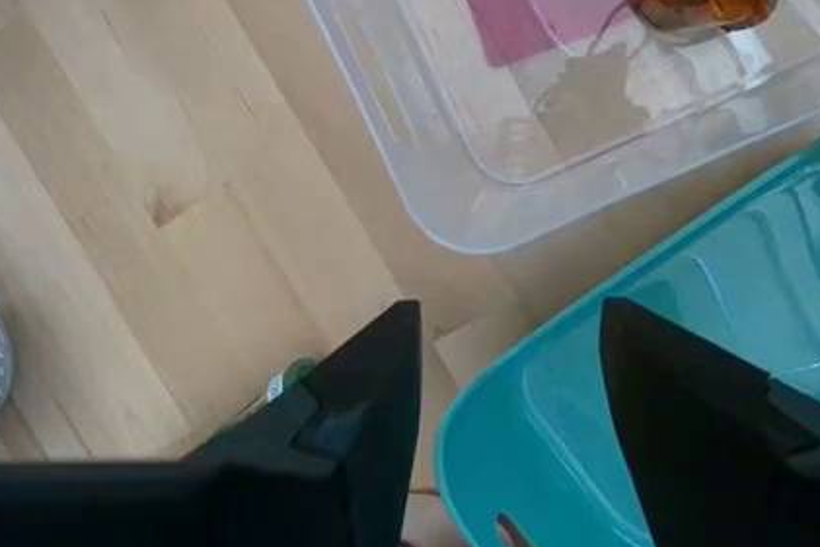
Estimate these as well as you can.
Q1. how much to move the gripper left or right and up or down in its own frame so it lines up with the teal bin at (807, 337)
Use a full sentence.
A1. It's 13.1 cm right and 7.7 cm down in the gripper's frame.

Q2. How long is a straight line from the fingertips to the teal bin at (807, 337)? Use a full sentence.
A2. Right now, the teal bin at (807, 337) is 19.5 cm from the gripper tips.

